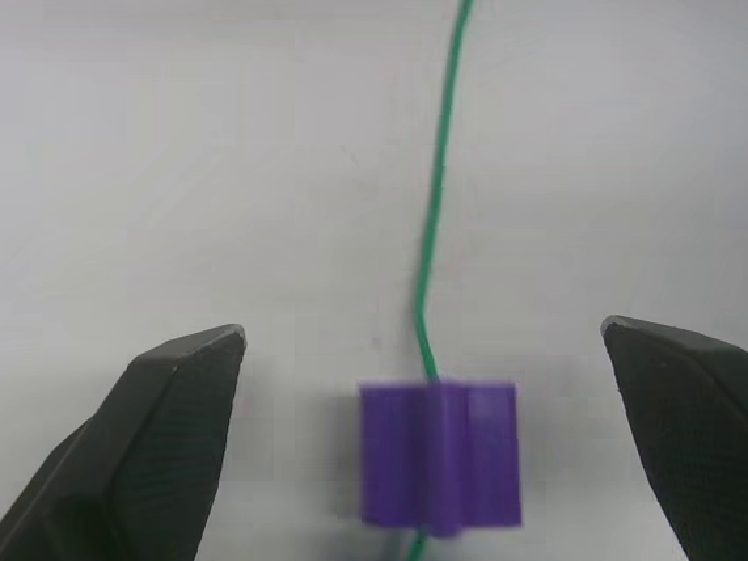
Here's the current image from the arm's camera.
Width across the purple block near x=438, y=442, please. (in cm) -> Around 2.9cm.
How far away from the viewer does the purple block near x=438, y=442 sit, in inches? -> Around 3.5in.
